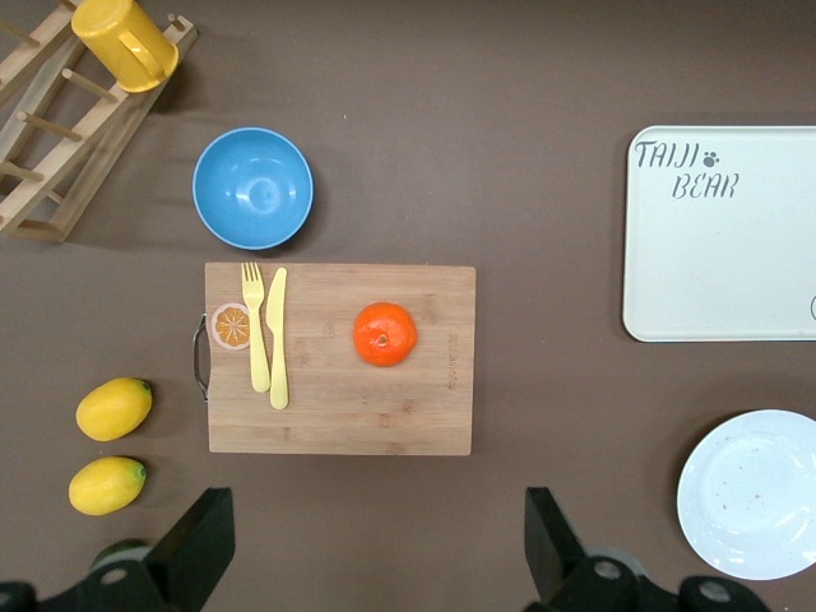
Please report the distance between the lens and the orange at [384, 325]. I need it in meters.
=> Estimated at 0.551 m.
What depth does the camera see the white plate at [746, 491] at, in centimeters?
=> Approximately 64.2 cm.
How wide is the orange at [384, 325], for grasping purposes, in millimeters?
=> I'd put it at 72 mm.
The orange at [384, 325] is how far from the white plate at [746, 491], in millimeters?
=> approx 526 mm
